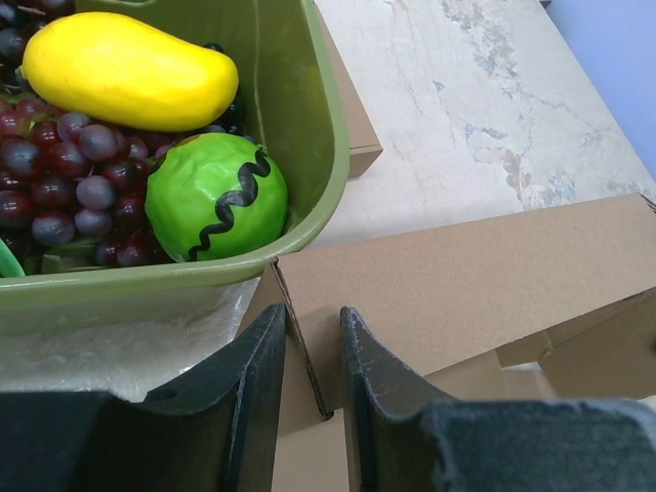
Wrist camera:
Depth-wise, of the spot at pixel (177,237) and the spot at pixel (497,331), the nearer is the spot at pixel (497,331).
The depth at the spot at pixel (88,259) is 26.6 centimeters.
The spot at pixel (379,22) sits 51.4 centimeters from the camera.
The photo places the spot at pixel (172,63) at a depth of 23.9 centimeters.
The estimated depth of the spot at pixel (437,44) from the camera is 54.0 centimeters.
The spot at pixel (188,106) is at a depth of 24.6 centimeters.
